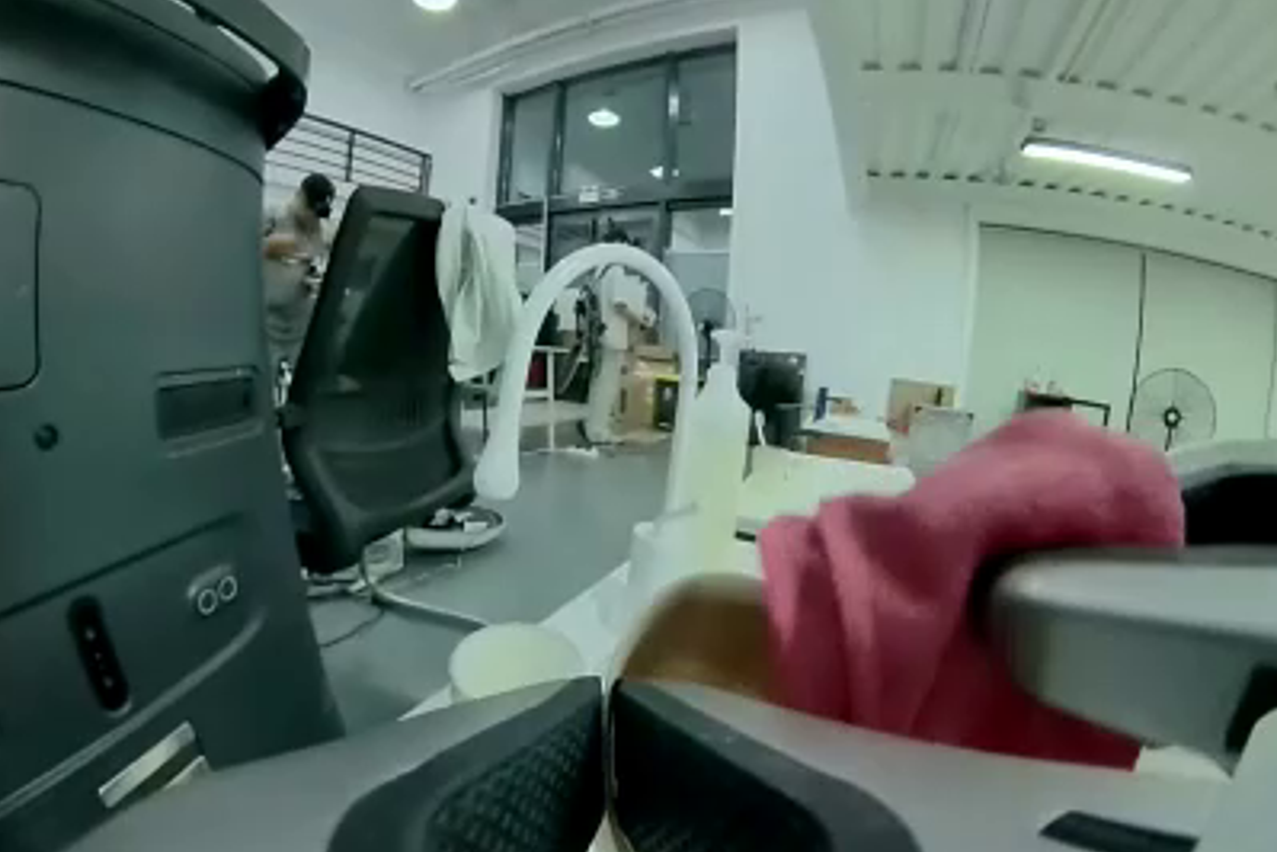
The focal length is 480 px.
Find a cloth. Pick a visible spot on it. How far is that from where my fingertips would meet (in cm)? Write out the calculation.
Where the fingertips would meet: at (630, 673), depth ≈ 11.0 cm
Cloth: at (478, 245), depth ≈ 75.8 cm
Forward = object depth - fingertip depth = 75.8 - 11.0 = 64.8 cm
Right of the fingertips ≈ -20.6 cm
Down from the fingertips ≈ -39.6 cm
Distance = √(forward² + right² + down²) = √(64.8² + (-20.6)² + (-39.6)²) = 78.7 cm
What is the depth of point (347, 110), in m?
4.688
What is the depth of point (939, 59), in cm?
207.4
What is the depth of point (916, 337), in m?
4.206
